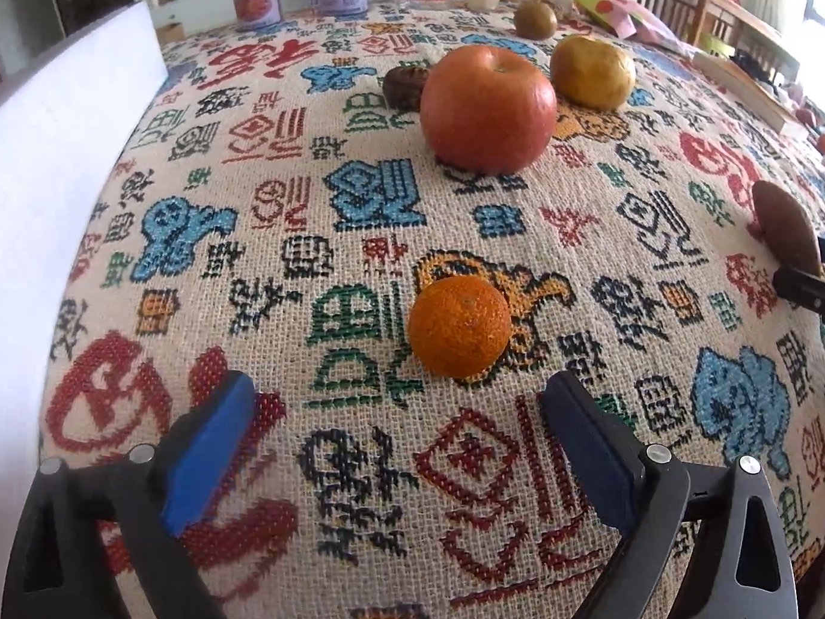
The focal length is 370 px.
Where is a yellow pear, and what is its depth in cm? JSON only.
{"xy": [593, 72], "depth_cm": 19.8}
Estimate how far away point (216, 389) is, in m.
0.093
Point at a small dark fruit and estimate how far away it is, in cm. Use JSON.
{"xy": [405, 88], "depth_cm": 20.7}
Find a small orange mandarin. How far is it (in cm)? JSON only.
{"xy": [458, 326], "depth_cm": 10.3}
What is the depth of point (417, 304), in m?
0.111
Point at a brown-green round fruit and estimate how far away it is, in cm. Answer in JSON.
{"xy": [535, 18], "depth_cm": 30.3}
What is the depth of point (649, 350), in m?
0.115
